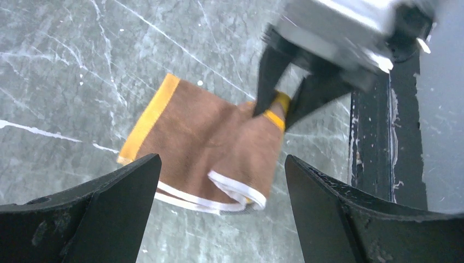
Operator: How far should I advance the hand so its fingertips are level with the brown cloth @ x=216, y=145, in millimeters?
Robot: ~79 mm
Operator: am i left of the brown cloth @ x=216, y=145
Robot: no
